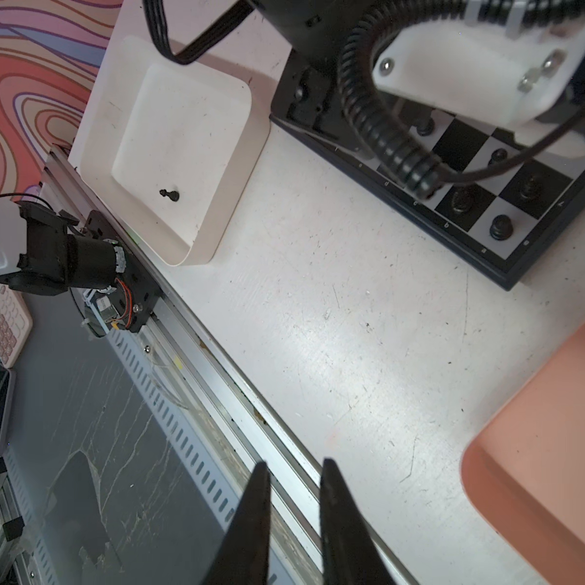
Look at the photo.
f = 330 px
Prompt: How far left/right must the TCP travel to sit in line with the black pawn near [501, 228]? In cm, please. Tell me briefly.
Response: 13 cm right to line up with the black pawn near [501, 228].

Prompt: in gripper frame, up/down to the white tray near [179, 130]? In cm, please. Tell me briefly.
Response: Moving 7 cm up aligns it.

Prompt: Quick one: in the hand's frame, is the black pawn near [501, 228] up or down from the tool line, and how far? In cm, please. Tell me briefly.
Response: Looks like 3 cm up.

